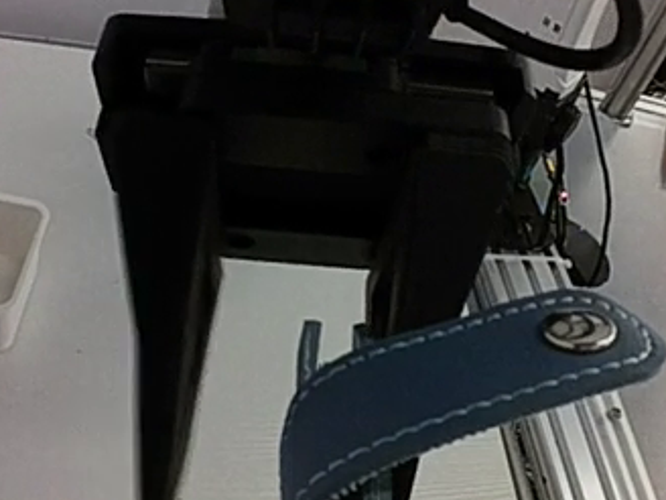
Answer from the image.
### what depth is point (348, 179) at
Give it in centimeters. Tell me briefly.
15.3 cm, roughly.

### Estimate the camera's range to point (608, 271). Give it in centimeters. Answer in a sentence.
It's about 65.8 cm away.

### For this image, determine the depth of point (143, 340). Give it in centimeters. Tell me briefly.
13.3 cm, roughly.

### State how much farther from the camera point (116, 472) is than point (346, 163). Give it in centimeters. Tell me briefly.
Approximately 26.1 cm.

### Please tell me the depth of point (644, 139) as seen from the camera. Give it in centimeters. Tell me briefly.
Around 87.2 cm.

### Say the depth of point (17, 301). Give it in centimeters. Tell me briefly.
About 39.9 cm from the camera.

### Checking: how far is point (143, 340) from point (346, 163)? Give it in centimeters. Answer in a sentence.
They're about 5.7 cm apart.

### Checking: how far is point (17, 301) from point (116, 472)? Give it in centimeters. Tell me briefly.
Estimated: 12.3 cm.

